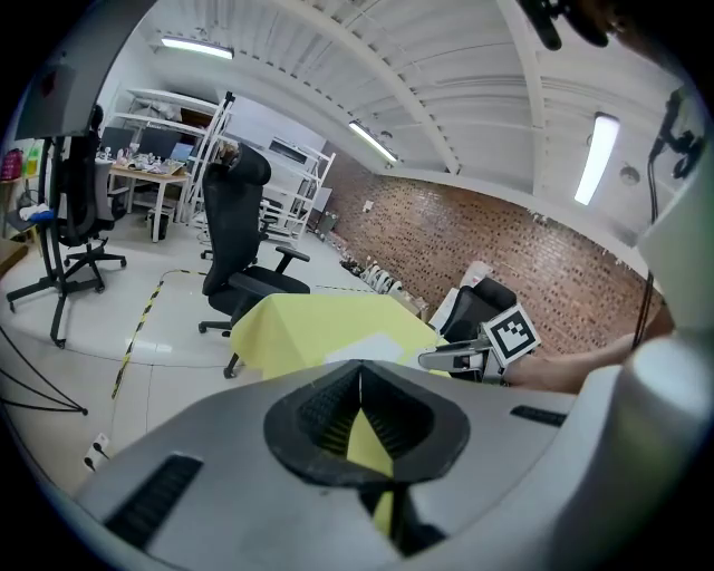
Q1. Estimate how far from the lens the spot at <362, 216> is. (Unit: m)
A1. 4.182

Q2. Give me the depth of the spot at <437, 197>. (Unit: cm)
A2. 278.8

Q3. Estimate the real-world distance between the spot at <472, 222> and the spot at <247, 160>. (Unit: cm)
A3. 291.9

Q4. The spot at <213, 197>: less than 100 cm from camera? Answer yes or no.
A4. Yes

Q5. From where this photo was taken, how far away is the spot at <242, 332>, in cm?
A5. 45.3

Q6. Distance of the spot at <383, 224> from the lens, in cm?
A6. 366.0

